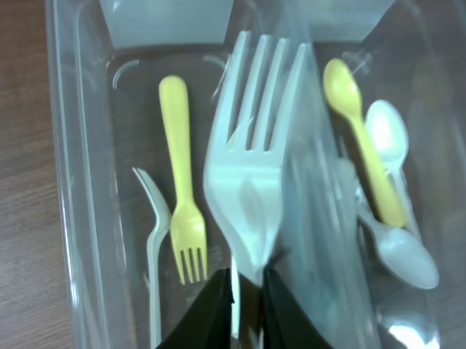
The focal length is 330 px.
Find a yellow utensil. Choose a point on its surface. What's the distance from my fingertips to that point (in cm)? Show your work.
Where the fingertips would meet: pixel (246, 284), depth ≈ 9.5 cm
Yellow utensil: pixel (187, 222), depth ≈ 24.6 cm
Ahead = object depth - fingertip depth = 24.6 - 9.5 = 15.1 cm
Right of the fingertips ≈ -4.6 cm
Down from the fingertips ≈ 0.6 cm
Total distance = √(ahead² + right² + down²) = √(15.1² + (-4.6)² + 0.6²) = 15.8 cm
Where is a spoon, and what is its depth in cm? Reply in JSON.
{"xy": [385, 124], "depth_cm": 28.8}
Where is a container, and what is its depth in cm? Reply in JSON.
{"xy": [130, 37], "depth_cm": 25.2}
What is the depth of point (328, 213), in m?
0.269
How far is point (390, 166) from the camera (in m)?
0.289
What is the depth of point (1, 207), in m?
0.228
